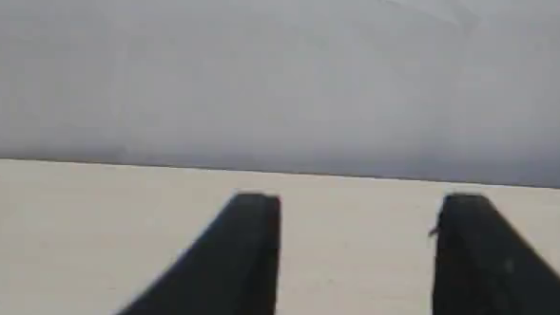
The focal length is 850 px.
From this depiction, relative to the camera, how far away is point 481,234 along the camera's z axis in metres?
0.102

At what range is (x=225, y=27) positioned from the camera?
0.692m

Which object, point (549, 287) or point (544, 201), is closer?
point (549, 287)

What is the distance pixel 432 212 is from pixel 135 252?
0.235 meters

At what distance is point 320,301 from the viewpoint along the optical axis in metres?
0.563

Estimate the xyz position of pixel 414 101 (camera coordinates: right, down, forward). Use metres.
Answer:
(0.111, -0.046, 0.701)

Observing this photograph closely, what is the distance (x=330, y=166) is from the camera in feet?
2.426

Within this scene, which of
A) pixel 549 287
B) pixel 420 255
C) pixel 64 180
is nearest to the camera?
pixel 549 287

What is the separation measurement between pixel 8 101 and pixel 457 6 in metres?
0.390

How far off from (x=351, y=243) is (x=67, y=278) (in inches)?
7.80

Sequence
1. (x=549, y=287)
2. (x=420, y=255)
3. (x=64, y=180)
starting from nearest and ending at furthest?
(x=549, y=287) → (x=420, y=255) → (x=64, y=180)

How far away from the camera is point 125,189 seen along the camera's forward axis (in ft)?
2.337

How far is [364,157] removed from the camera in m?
0.731

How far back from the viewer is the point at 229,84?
28.21 inches

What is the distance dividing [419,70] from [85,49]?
0.913 ft

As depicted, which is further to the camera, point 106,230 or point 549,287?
point 106,230

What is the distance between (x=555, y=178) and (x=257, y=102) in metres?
0.262

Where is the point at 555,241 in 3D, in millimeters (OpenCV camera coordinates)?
(208, 64, 640)

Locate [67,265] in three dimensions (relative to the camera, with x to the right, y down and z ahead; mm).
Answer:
(-142, 71, 599)

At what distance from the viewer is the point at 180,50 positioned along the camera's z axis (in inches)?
27.85

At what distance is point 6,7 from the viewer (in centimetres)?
70.8

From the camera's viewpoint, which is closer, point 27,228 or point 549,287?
point 549,287

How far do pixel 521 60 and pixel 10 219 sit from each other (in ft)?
1.351
